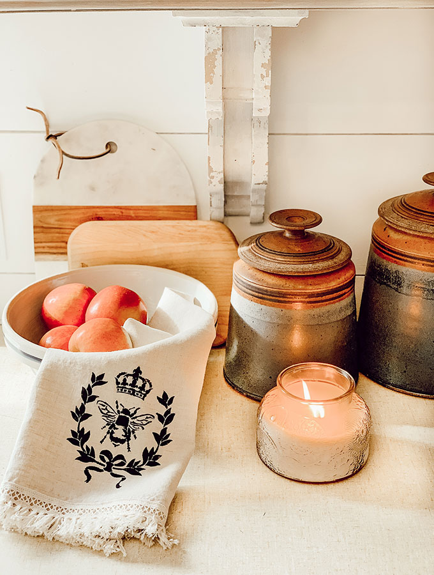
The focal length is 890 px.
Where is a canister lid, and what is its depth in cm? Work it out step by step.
Position in the image: (294, 246)
Edges: (240, 244), (350, 249)
Apparent size = sqrt((350 - 240)**2 + (249 - 244)**2) = 110 px
True size ~ 13.1 cm
Distance = focal length * true size / apparent size = 890 * 13.1 / 110 = 106.0 cm
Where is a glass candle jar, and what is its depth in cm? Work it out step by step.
Position in the image: (314, 425)
Edges: (307, 363), (319, 482)
Apparent size = sqrt((319 - 307)**2 + (482 - 363)**2) = 120 px
True size ~ 13.0 cm
Distance = focal length * true size / apparent size = 890 * 13.0 / 120 = 96.4 cm
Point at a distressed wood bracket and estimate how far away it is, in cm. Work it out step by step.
Position in the image: (238, 103)
Edges: (236, 214), (240, 11)
Apparent size = sqrt((240 - 236)**2 + (214 - 11)**2) = 203 px
True size ~ 25.3 cm
Distance = focal length * true size / apparent size = 890 * 25.3 / 203 = 110.9 cm
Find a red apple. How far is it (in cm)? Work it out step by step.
Position in the image: (99, 337)
Edges: (69, 339), (129, 335)
Apparent size = sqrt((129 - 69)**2 + (339 - 335)**2) = 60 px
True size ~ 6.8 cm
Distance = focal length * true size / apparent size = 890 * 6.8 / 60 = 100.9 cm
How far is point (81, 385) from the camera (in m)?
0.967
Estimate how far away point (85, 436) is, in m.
0.962
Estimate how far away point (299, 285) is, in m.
1.034
